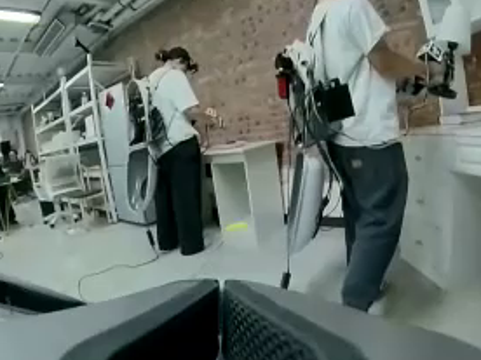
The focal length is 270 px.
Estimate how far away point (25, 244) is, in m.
2.474
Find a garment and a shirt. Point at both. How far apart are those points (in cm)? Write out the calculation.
Garment: at (178, 200), depth ~ 186.7 cm
Shirt: at (171, 93), depth ~ 175.5 cm
Offset across the image ~ 75.0 cm
Depth offset = 186.7 - 175.5 = 11.2 cm
Total distance = sqrt(offset across the image**2 + depth offset**2) = sqrt(75.0**2 + 11.2**2) = 75.8 cm
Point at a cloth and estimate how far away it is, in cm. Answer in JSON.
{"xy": [352, 26], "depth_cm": 81.7}
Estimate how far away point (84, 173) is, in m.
3.387
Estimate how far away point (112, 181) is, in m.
2.936
